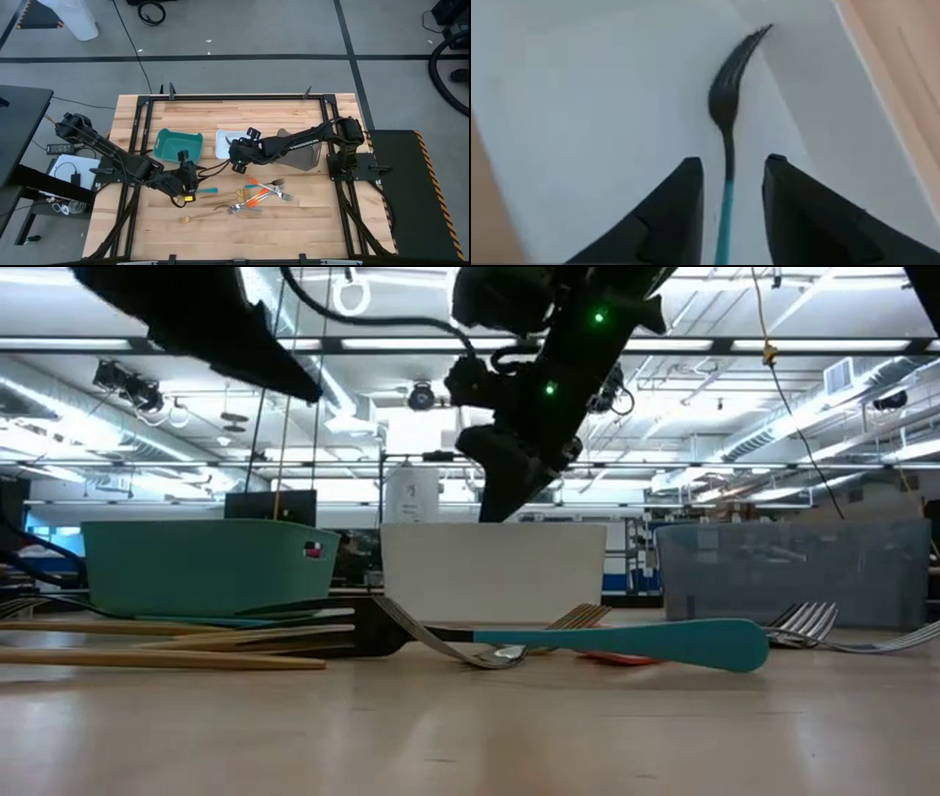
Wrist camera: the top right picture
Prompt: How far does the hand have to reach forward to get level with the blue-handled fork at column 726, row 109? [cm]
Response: about 9.7 centimetres

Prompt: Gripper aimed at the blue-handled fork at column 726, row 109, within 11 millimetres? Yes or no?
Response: no

